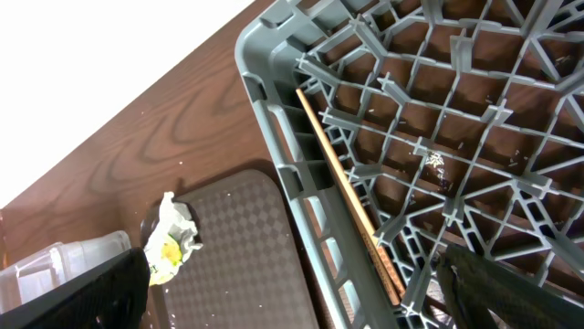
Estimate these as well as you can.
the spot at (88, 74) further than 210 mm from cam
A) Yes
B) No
A
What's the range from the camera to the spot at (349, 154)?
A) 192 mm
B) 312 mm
B
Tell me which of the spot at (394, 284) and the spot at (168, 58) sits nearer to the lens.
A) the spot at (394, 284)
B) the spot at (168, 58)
A
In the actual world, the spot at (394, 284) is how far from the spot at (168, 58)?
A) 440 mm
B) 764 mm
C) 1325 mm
A
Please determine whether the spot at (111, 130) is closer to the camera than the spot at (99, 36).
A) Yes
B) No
B
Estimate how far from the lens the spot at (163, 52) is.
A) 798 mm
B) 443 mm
B
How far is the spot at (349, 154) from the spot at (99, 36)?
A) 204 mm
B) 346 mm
B
